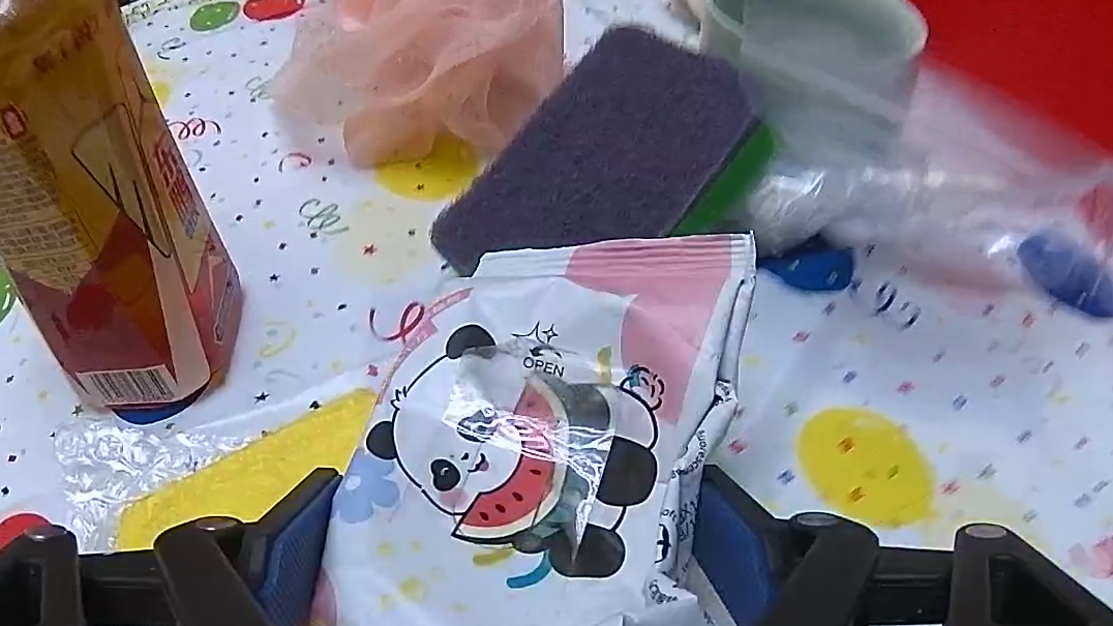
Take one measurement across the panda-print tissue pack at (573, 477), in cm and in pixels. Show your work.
True span ≈ 5.8 cm
Edge pixels: (355, 454), (697, 490)
Apparent span = √((697 - 355)² + (490 - 454)²) = 344 px
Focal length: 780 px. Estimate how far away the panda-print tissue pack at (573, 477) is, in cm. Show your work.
Distance from the camera = focal length · true span / apparent span = 780 · 5.8 / 344 = 13.2 cm
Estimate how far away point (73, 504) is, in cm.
21.1
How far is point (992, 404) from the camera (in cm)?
21.4
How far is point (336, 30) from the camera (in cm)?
29.2
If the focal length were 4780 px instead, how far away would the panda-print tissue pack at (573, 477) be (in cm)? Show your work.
Distance from the camera = focal length · true span / apparent span = 4780 · 5.8 / 344 = 80.6 cm
